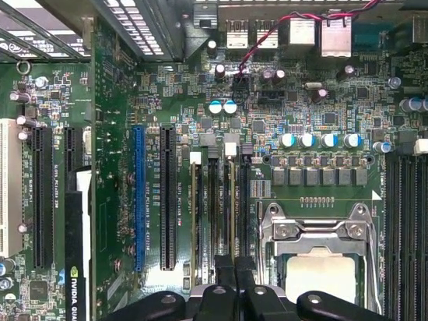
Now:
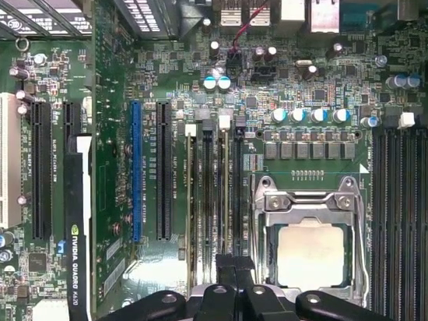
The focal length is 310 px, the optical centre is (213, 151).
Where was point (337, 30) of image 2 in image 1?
[349, 54]
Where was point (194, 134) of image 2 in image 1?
[198, 162]
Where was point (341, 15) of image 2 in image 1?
[352, 37]
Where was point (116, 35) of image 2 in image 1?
[117, 63]
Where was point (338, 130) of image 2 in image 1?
[350, 155]
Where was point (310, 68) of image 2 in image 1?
[320, 91]
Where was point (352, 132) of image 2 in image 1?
[363, 157]
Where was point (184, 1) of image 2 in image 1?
[188, 22]
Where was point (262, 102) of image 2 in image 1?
[270, 126]
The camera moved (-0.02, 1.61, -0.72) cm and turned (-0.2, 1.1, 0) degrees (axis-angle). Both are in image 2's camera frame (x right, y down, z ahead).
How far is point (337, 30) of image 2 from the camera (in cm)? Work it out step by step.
In image 1: (349, 54)
Lens distortion: small
Corrected for the turn = (349, 54) rotated by (0.2, -1.1, 0) degrees = (342, 54)
Disparity in y = 54 - 30 = 24 px
Pixels from centre = 54 - 151 = -97 px
Depth = (focal length * move down - pixels from centre * move ahead) / disparity = (310 * 1.61 - (-97) * (-0.72)) / 24 = (499.1 - 69.84) / 24 = 429.26 / 24 = 17.9 cm
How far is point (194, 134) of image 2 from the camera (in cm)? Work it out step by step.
In image 1: (198, 162)
Lens distortion: small
Corrected for the turn = (198, 162) rotated by (0.2, -1.1, 0) degrees = (192, 161)
Disparity in y = 161 - 134 = 27 px
Pixels from centre = 161 - 151 = 10 px
Depth = (focal length * move down - pixels from centre * move ahead) / disparity = (310 * 1.61 - 10 * (-0.72)) / 27 = (499.1 - (-7.2)) / 27 = 506.3 / 27 = 18.8 cm
